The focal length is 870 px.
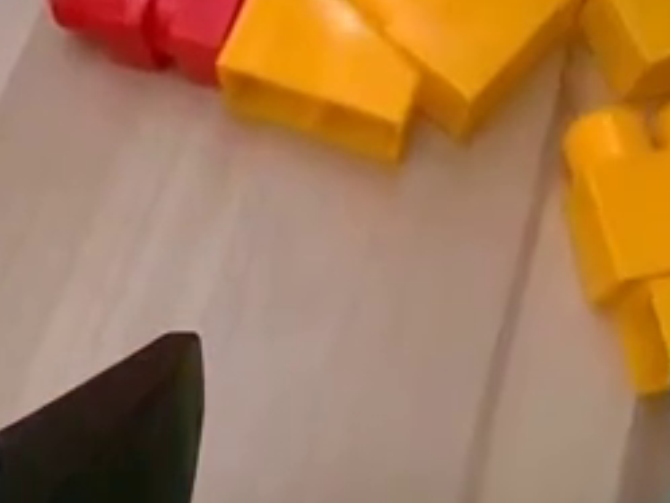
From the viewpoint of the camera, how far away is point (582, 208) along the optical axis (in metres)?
0.279

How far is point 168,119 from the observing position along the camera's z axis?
304 mm

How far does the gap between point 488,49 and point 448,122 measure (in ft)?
0.095

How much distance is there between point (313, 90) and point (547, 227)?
0.092 m

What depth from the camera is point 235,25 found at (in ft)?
0.933

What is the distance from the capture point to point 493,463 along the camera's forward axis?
0.272 meters

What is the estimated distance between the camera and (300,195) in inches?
11.68

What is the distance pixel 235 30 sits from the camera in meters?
0.282

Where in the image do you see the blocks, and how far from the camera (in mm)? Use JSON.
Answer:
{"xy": [477, 9], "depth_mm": 283}

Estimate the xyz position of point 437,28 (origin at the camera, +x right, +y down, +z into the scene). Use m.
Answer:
(0.033, -0.073, 0.281)

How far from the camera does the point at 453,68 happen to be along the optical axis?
0.278 meters

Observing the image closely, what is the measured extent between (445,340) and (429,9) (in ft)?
0.355

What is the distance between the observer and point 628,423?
276 mm

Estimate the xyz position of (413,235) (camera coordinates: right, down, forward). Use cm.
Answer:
(2.6, -0.6, 29.3)

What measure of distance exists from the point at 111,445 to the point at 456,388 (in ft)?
0.681
